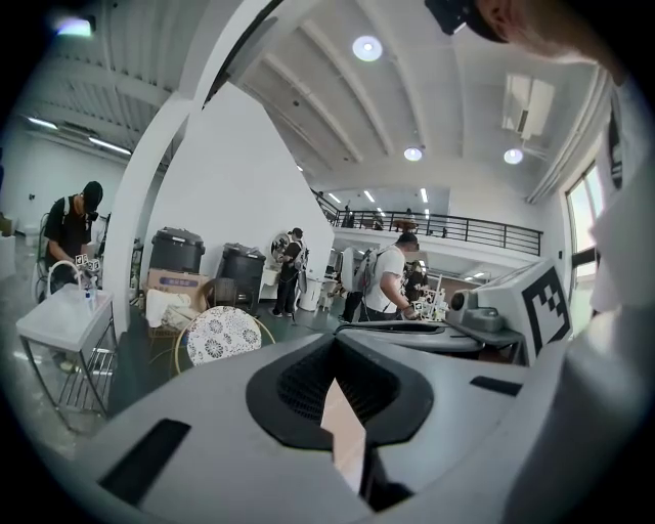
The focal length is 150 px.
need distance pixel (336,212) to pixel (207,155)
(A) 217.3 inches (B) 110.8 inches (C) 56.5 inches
(A)
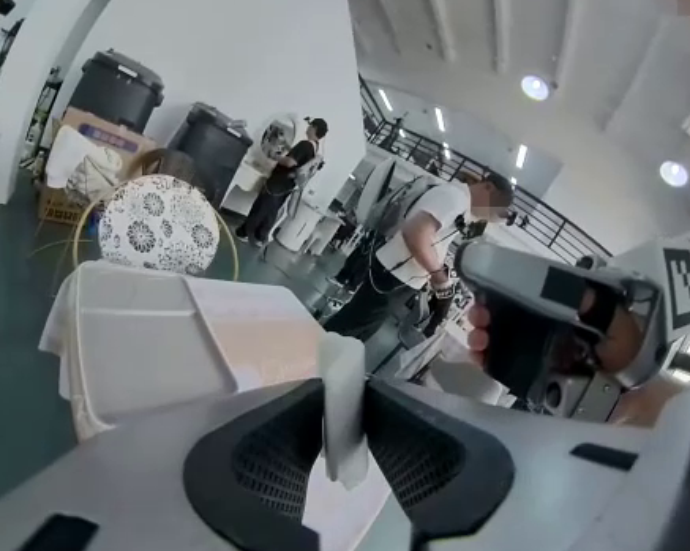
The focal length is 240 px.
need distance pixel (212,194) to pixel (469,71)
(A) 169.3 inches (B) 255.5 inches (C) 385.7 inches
(B)
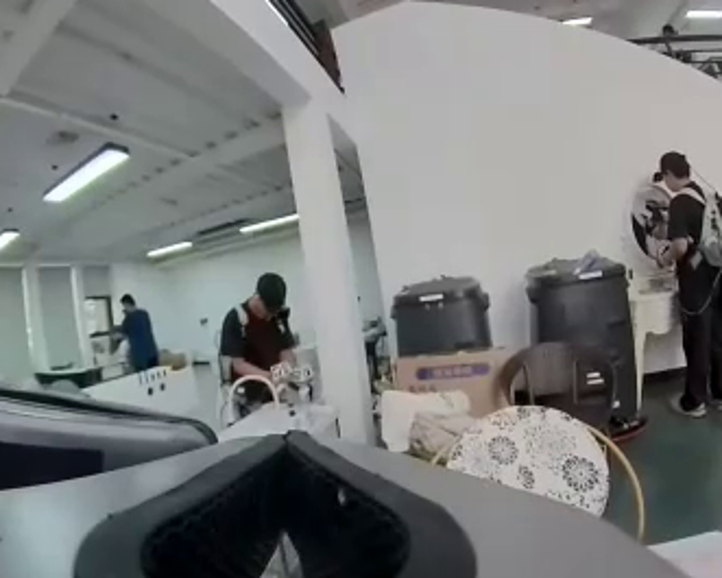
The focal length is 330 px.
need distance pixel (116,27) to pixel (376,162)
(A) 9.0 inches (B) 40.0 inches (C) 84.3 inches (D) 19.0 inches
(C)
